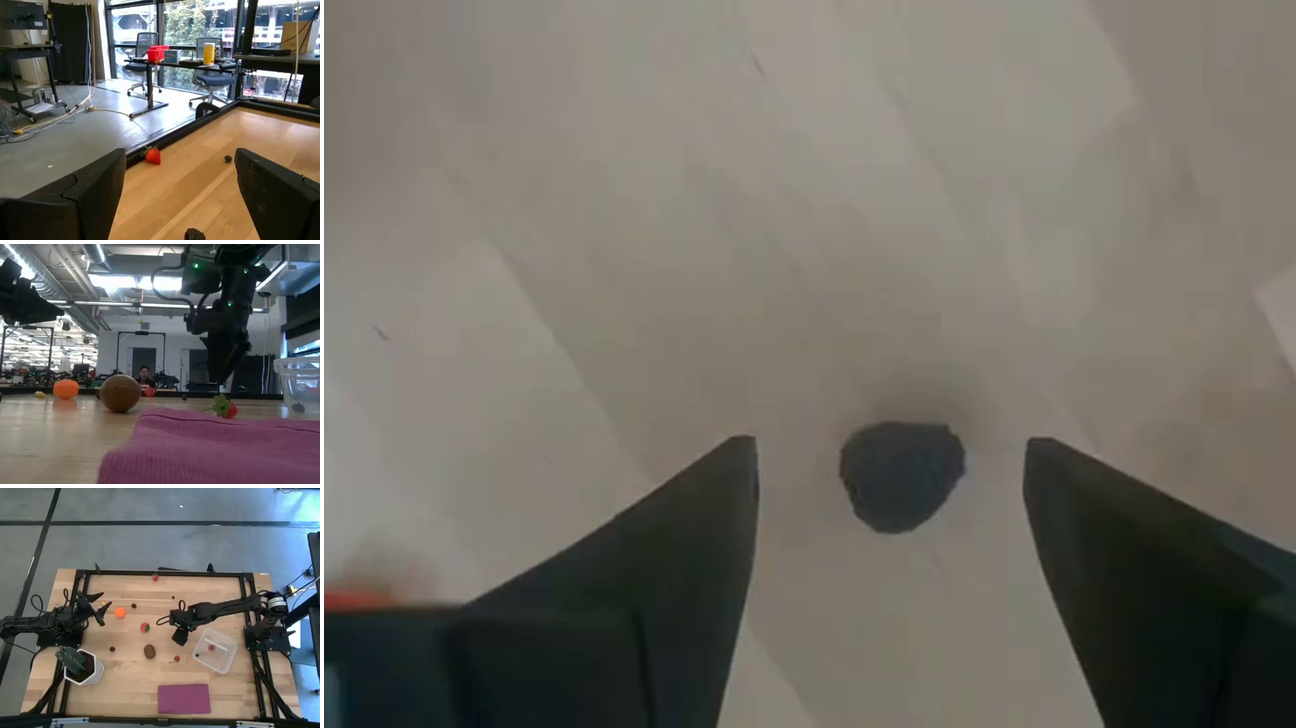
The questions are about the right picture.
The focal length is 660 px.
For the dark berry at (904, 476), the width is 26 millimetres.
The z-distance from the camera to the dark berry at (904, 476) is 142 millimetres.
